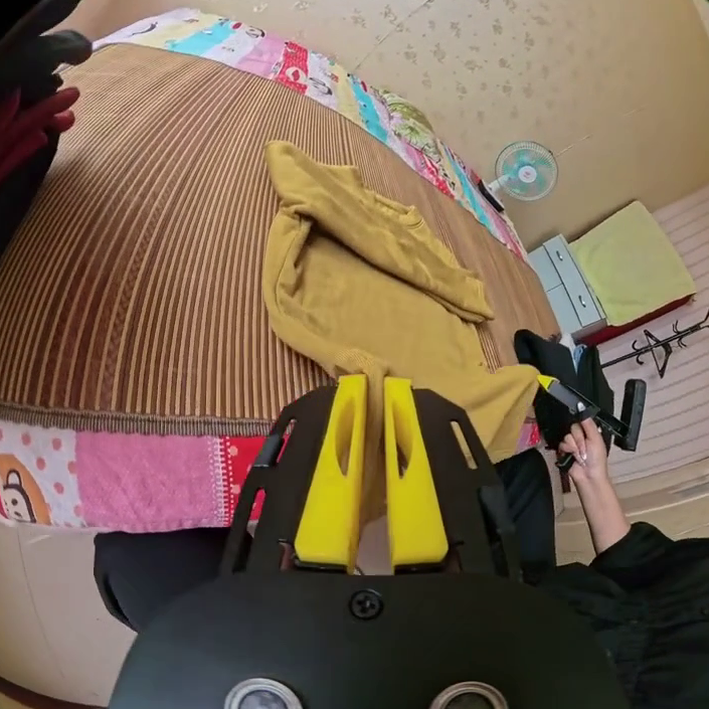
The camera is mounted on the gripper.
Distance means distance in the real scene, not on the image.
As the crow flies, pixel (162,448) to pixel (475,592) is 228 mm.
The range from the camera to pixel (577,325) is 1891 mm.
The photo places pixel (475,592) at a depth of 41 mm.
The distance between the lens and pixel (436,364) is 426 mm.
Measured in 3D, the distance from pixel (426,346) to pixel (577,325) is 2271 mm.
From the viewpoint of this photo, pixel (162,448) is 185 mm away.
In camera coordinates, pixel (627,348) has a depth of 1826 mm.
The distance from the camera to pixel (426,346) is 430 mm.
